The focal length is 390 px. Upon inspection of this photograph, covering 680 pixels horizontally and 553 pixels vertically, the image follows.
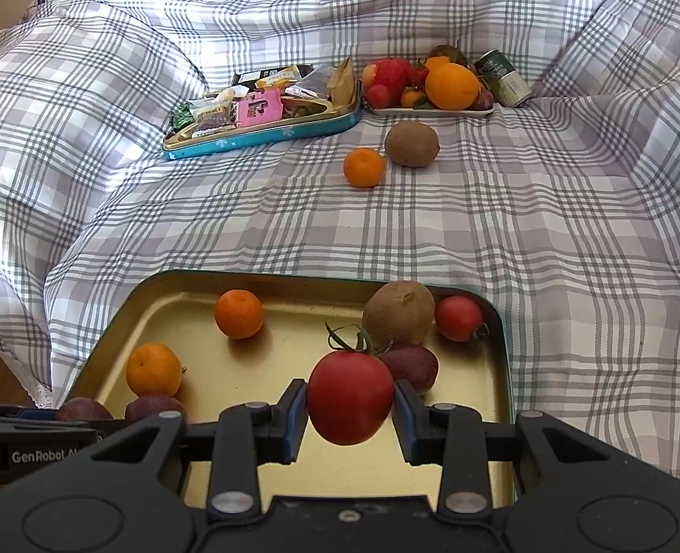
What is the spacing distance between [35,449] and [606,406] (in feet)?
1.174

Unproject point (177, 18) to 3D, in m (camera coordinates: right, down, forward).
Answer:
(-0.286, -0.450, 0.545)

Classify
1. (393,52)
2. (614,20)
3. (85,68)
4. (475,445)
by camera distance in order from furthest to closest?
1. (393,52)
2. (85,68)
3. (614,20)
4. (475,445)

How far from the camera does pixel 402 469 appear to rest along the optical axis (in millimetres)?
227

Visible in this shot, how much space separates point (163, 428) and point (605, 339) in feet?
0.978

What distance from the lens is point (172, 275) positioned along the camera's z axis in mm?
337

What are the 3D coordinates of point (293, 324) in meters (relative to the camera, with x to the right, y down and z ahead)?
(-0.038, 0.038, 0.317)

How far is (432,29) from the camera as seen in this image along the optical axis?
545mm

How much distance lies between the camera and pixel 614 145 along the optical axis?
0.363 meters

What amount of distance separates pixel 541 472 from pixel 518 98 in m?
0.611

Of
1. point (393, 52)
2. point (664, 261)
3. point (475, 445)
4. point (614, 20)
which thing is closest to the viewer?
point (475, 445)

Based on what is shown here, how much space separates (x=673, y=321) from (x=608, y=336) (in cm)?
7.6

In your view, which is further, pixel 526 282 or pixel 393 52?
pixel 393 52

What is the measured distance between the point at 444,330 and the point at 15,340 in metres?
0.564

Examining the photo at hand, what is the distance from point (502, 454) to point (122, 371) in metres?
0.312

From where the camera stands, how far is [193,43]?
61.4cm

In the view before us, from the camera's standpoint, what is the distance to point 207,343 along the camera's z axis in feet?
1.033

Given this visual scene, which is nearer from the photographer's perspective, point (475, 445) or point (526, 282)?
point (475, 445)

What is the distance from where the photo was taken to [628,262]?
28.1cm

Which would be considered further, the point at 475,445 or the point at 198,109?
the point at 198,109

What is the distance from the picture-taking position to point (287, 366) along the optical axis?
29.2 centimetres

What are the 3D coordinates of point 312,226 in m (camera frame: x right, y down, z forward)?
(-0.026, -0.048, 0.377)

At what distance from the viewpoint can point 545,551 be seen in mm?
40
